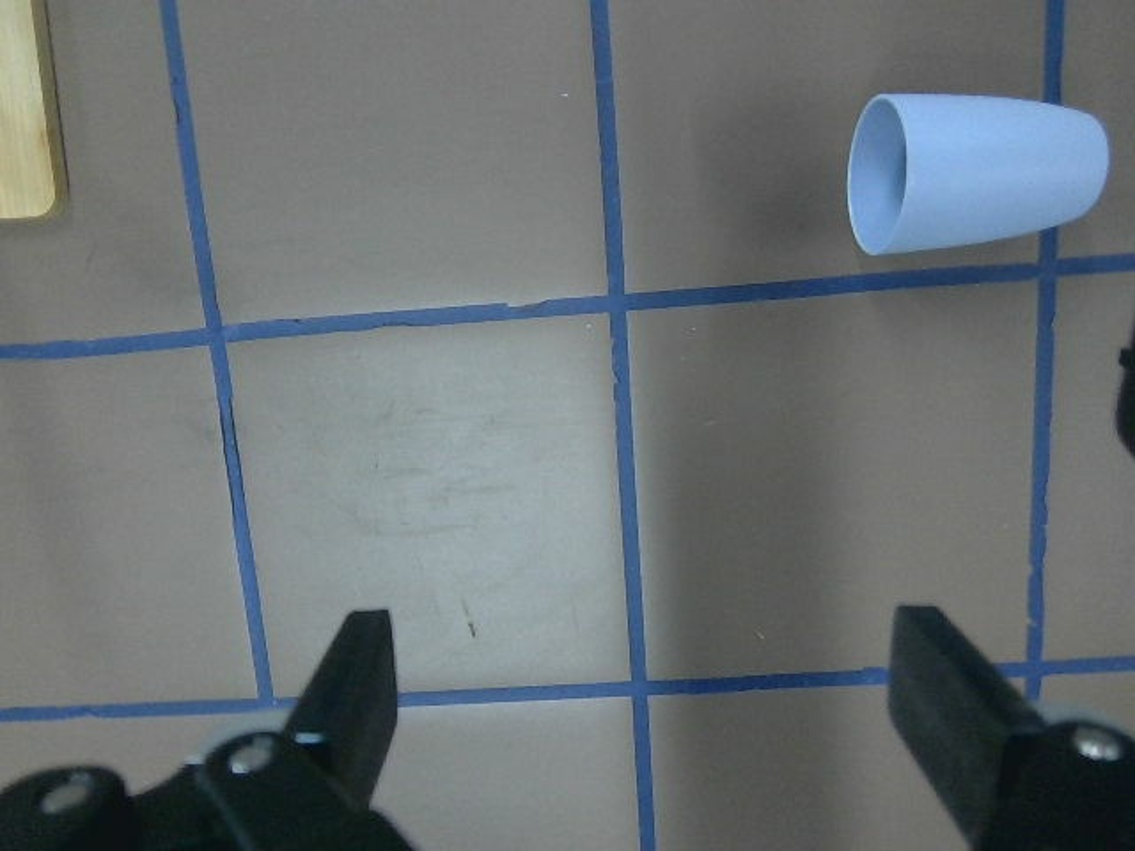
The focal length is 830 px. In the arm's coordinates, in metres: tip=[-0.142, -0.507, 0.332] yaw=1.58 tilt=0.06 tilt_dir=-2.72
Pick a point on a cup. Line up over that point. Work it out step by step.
Cup: at (947, 169)
Where the gripper would land: (629, 404)
Error right in the picture ≈ 0.150 m
Error up in the picture ≈ 0.120 m
Picture right, in the arm's axes = (cos(yaw), sin(yaw)) = (cos(1.58), sin(1.58)) = (-0.009, 1.000)
Picture up, in the arm's axes = (-sin(yaw), cos(yaw)) = (-1.000, -0.009)
Move = error right * picture right + error up * picture up = 0.150 * (-0.009, 1.000) + 0.120 * (-1.000, -0.009) = (-0.121, 0.149) m
Goal = tip + move = (-0.142, -0.507) + (-0.121, 0.149) = (-0.263, -0.358) m
Distance to move = sqrt((-0.121)^2 + 0.149^2) = 0.192 m
Lined up to begin with (within 0.02 m)? 0.192 >= 0.02, so no
